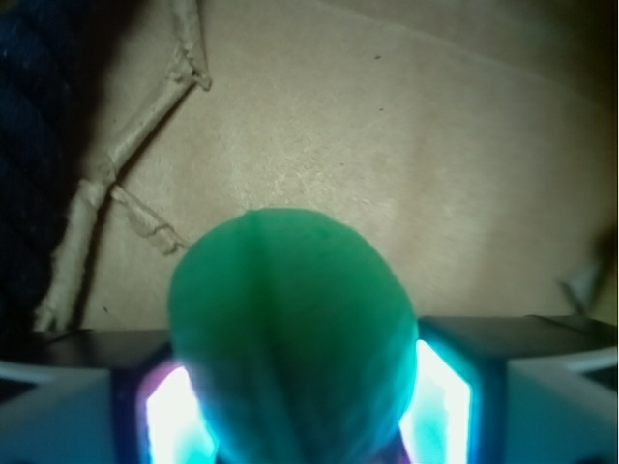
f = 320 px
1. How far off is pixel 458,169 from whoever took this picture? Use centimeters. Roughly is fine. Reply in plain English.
Pixel 458,169 is at a depth of 7 centimeters.
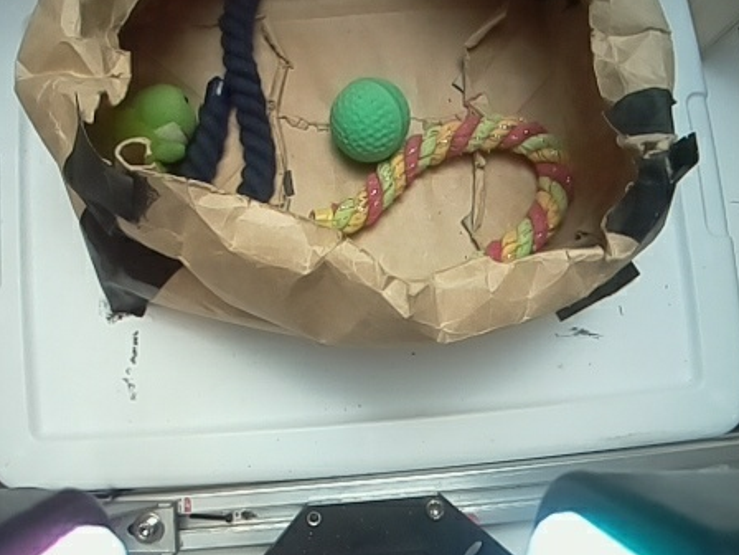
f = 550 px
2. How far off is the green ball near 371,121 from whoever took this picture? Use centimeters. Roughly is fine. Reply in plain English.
The green ball near 371,121 is at a depth of 28 centimeters.
